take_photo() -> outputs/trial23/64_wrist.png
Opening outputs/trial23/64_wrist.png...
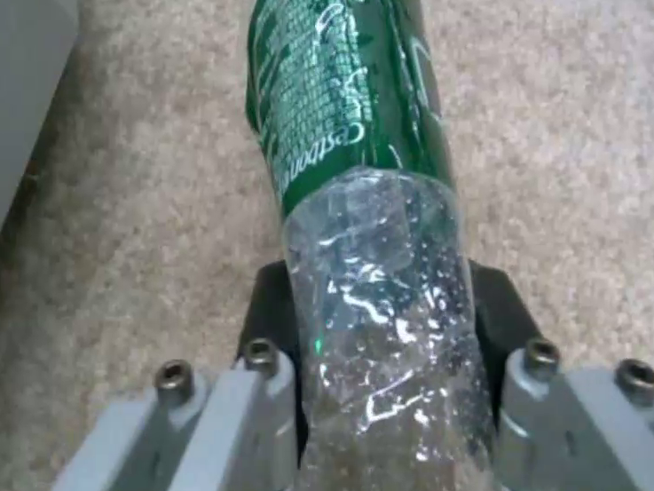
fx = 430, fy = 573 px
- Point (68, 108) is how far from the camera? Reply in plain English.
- Approximately 194 mm.
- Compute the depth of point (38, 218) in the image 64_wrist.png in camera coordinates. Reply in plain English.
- Depth: 174 mm.
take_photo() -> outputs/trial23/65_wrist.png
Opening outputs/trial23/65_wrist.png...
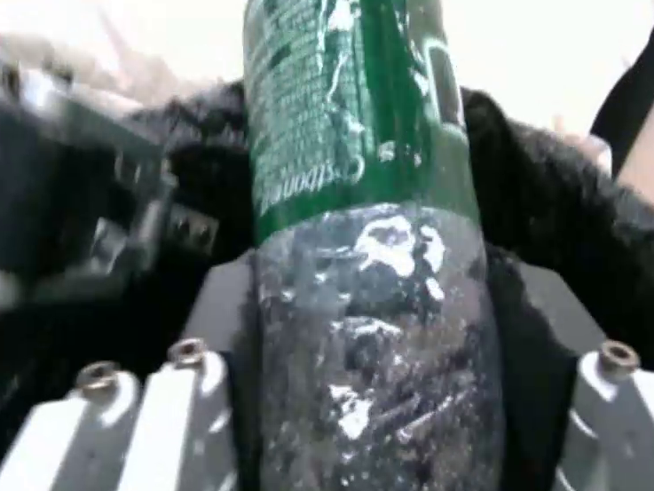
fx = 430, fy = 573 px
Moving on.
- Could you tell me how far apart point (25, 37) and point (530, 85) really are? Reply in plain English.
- My estimate is 675 mm.
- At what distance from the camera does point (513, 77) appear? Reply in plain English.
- Looks like 696 mm.
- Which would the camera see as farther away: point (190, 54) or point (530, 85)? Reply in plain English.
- I'd go with point (530, 85).
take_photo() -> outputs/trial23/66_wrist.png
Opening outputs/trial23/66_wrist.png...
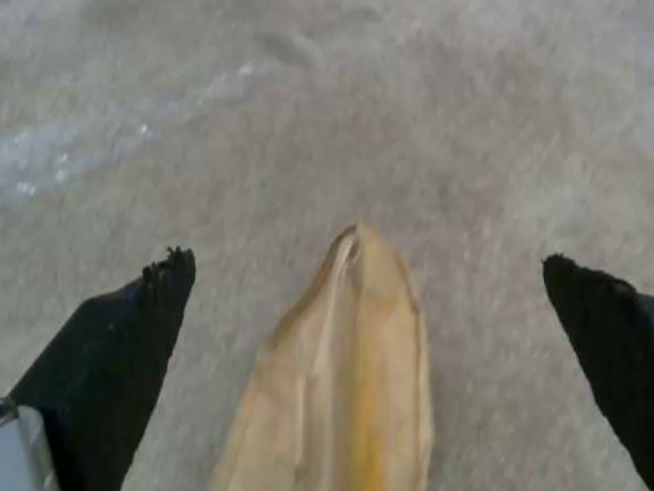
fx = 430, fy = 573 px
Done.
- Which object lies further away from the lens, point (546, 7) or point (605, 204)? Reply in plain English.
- The more distant is point (546, 7).
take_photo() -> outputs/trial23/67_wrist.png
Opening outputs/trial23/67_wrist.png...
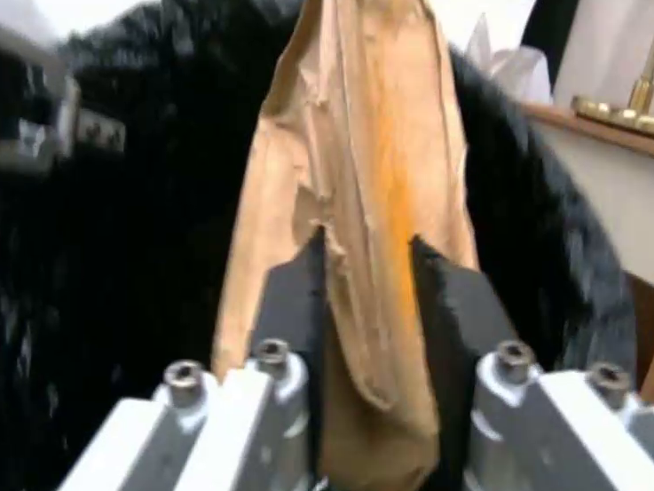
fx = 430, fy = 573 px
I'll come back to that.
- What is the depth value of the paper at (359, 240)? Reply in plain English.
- Its depth is about 134 mm.
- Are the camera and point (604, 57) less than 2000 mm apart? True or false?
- true
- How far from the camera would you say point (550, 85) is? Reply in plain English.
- About 1163 mm.
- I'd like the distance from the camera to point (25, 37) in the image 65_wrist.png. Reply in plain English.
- Estimated at 444 mm.
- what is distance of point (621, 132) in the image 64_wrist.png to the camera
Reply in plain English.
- Roughly 179 mm.
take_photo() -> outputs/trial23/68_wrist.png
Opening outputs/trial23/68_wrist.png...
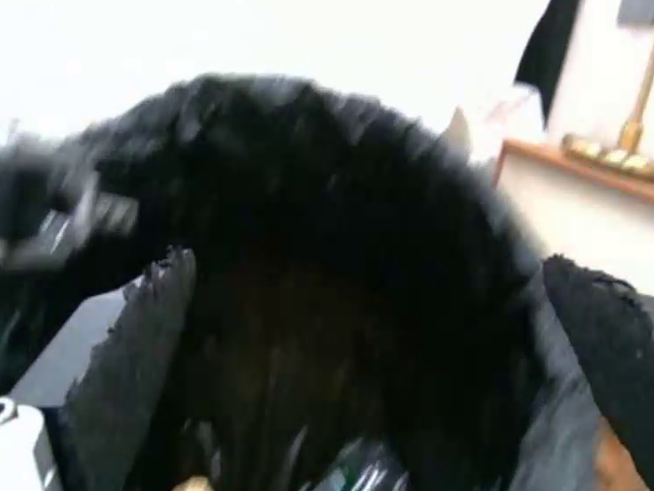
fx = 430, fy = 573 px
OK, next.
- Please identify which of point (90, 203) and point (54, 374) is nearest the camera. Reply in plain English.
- That would be point (54, 374).
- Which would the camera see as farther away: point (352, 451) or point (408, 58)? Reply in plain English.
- Point (408, 58) is farther.
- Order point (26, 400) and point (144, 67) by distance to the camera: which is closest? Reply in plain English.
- I'd say point (26, 400).
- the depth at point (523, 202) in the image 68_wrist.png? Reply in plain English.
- Around 875 mm.
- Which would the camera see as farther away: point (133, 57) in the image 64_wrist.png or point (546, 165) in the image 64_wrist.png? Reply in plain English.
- Probably point (133, 57) in the image 64_wrist.png.
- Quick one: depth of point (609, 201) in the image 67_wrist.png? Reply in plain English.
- 752 mm from the camera.
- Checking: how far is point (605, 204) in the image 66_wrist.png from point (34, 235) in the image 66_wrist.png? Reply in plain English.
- roughly 402 mm
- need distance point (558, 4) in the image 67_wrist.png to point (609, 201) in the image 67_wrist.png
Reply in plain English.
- Approximately 557 mm.
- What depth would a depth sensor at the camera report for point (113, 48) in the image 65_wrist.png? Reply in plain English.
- That's 475 mm.
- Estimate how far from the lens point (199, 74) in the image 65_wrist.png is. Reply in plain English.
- Looks like 515 mm.
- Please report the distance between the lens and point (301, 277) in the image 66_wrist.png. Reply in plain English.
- 272 mm or so.
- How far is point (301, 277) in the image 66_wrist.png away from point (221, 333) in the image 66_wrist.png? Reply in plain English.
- Around 55 mm, point to point.
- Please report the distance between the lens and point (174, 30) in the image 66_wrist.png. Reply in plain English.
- Maybe 387 mm.
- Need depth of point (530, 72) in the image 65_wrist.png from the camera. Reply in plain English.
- Somewhere near 701 mm.
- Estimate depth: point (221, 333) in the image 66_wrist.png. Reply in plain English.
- Somewhere near 249 mm.
